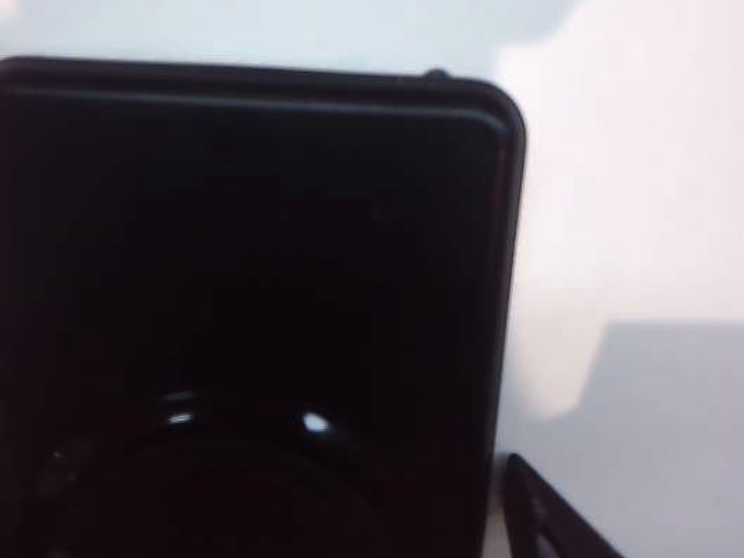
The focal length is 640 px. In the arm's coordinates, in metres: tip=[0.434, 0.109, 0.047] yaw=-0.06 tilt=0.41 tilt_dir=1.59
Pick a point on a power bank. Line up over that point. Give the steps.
Power bank: pixel (241, 307)
Going straight down, the gripper lands at: (252, 467)
Gap right in the picture ≈ -0.001 m
Gap up in the picture ≈ 0.028 m
Picture right, in the arm's axes = (cos(yaw), sin(yaw)) = (cos(-0.06), sin(-0.06)) = (0.998, -0.060)
Picture up, in the arm's axes = (-sin(yaw), cos(yaw)) = (0.060, 0.998)
Move = gap right × picture right + gap up × picture up = -0.001 × (0.998, -0.060) + 0.028 × (0.060, 0.998) = (0.001, 0.028) m
New position = tip + move = (0.434, 0.109) + (0.001, 0.028) = (0.435, 0.137) m
Length of the move = √(0.001² + 0.028²) = 0.028 m
Lined up already (within 0.02 m)? 0.028 ≥ 0.02, so no
